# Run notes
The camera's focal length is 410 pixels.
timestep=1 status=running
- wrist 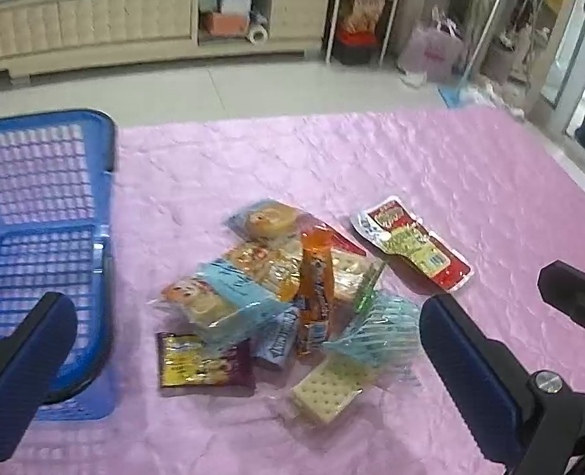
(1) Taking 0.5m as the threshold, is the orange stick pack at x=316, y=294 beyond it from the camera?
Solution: no
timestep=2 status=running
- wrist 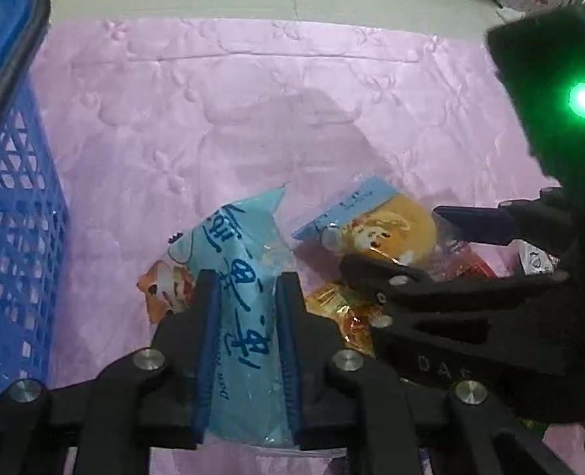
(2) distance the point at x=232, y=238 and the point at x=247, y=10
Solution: Around 1.114m.
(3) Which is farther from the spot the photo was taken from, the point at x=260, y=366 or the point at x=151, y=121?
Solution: The point at x=151, y=121, it's more distant.
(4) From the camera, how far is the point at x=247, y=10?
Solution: The depth is 1.026m.
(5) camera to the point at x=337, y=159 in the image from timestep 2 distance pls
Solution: 0.249m, roughly.
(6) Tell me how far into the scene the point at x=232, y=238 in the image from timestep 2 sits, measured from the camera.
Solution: Roughly 0.123m from the viewpoint.
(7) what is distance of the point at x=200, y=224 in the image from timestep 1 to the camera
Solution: The depth is 0.425m.
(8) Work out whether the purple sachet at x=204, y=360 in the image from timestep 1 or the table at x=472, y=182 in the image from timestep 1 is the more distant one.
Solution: The table is deeper.
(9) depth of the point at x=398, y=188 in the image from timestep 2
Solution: I'd say 0.246m.
